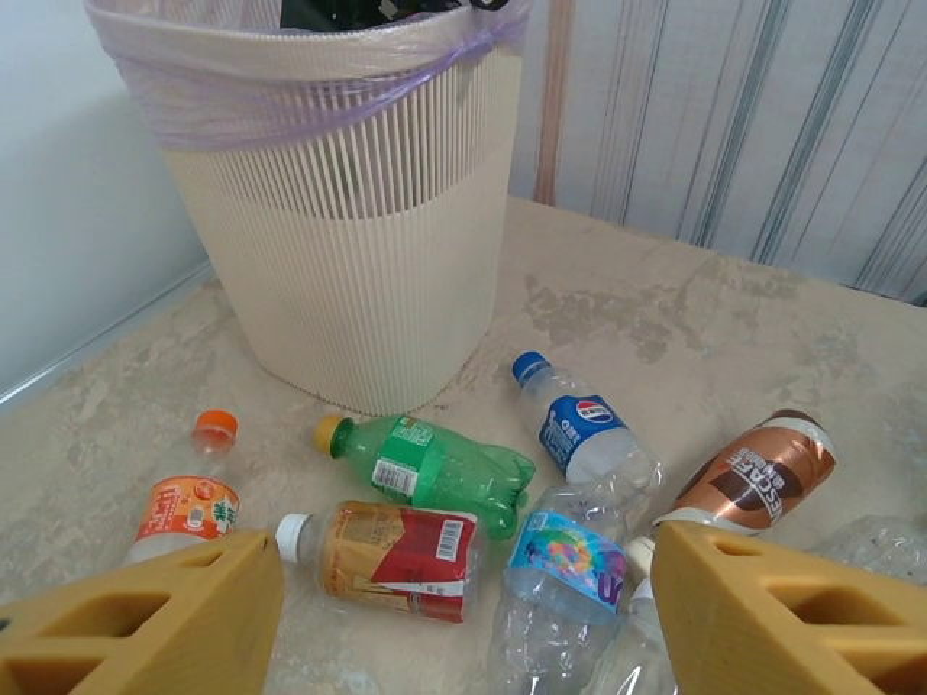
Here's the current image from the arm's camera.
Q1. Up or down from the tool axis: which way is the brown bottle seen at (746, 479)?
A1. Down

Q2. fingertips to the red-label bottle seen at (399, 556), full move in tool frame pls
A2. 3.6 cm to the left, 18.5 cm down and 17.2 cm forward

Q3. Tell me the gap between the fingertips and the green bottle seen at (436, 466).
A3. 28.6 cm

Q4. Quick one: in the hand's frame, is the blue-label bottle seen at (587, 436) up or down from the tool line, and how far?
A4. 15.9 cm down

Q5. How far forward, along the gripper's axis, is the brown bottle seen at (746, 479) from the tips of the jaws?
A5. 22.2 cm

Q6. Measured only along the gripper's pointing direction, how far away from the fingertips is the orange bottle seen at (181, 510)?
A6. 19.9 cm

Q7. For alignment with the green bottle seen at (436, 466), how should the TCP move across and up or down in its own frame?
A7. 1.7 cm to the left and 16.6 cm down

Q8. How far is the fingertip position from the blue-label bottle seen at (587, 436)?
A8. 31.5 cm

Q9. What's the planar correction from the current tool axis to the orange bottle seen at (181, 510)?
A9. 17.5 cm to the left and 17.6 cm down

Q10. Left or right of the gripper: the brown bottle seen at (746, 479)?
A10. Right

